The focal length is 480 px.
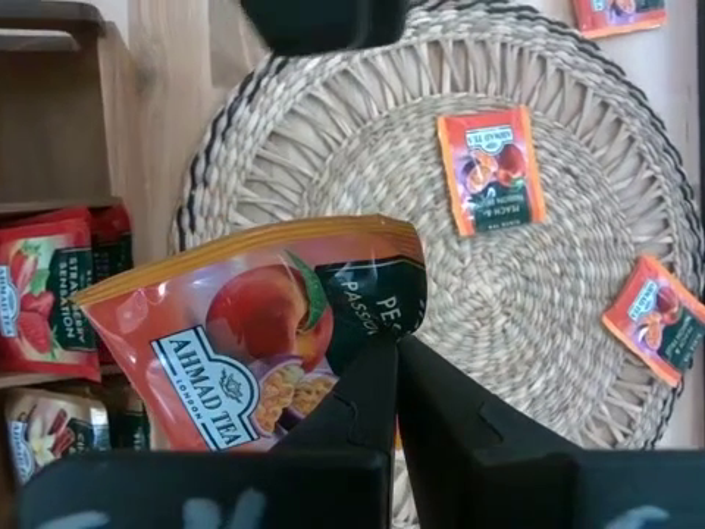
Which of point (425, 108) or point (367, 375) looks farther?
point (425, 108)

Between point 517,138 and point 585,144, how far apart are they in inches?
2.28

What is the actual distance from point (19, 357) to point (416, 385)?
20.8 cm

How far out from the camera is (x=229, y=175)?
0.894ft

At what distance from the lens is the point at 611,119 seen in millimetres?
339

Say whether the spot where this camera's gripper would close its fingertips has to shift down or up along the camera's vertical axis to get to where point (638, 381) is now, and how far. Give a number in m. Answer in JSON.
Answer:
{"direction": "down", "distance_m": 0.066}

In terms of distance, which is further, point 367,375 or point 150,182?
point 150,182

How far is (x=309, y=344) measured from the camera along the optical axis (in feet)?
0.367

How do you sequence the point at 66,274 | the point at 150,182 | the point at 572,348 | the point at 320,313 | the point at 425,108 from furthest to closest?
the point at 572,348 → the point at 425,108 → the point at 150,182 → the point at 66,274 → the point at 320,313

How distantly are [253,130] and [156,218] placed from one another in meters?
0.075

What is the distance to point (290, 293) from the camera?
0.365 ft

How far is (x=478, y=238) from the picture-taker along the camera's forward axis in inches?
12.28

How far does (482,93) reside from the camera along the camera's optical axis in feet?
1.028

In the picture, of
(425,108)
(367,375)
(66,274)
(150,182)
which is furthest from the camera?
(425,108)

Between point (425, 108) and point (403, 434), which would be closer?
point (403, 434)

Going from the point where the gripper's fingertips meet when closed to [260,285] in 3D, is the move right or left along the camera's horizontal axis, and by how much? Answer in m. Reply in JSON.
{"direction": "left", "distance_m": 0.031}

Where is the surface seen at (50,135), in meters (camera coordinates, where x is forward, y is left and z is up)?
(0.242, 0.155, 0.066)

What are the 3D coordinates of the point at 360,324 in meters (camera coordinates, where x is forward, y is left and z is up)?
(0.112, -0.002, -0.014)

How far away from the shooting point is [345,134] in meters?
0.290

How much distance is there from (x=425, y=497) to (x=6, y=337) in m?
0.214

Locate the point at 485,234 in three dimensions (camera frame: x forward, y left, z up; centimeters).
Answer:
(31.3, -8.7, 2.0)

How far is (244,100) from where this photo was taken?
274mm

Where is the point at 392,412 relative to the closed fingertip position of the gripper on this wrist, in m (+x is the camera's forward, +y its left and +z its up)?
(-0.039, 0.004, -0.002)

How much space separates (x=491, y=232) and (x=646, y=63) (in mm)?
183

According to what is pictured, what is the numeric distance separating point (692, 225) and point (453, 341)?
0.213m

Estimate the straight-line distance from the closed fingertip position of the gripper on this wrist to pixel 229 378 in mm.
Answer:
40

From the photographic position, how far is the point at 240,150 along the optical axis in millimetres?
274
